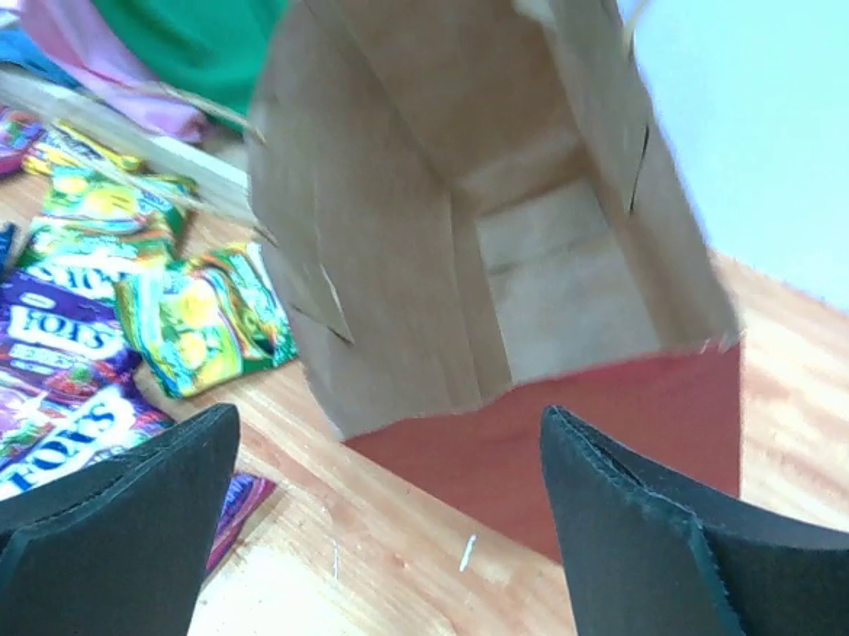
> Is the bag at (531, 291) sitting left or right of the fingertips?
right
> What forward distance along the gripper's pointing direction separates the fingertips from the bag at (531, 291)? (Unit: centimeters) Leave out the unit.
25.9
